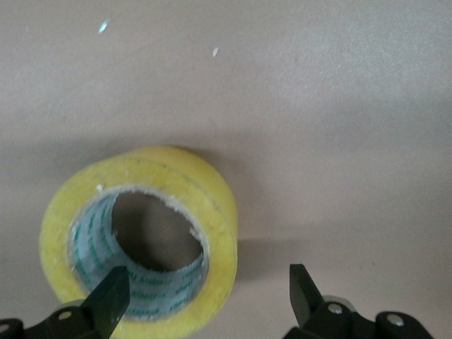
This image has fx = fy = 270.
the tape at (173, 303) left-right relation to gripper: Left.
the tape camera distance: 15.4 centimetres.
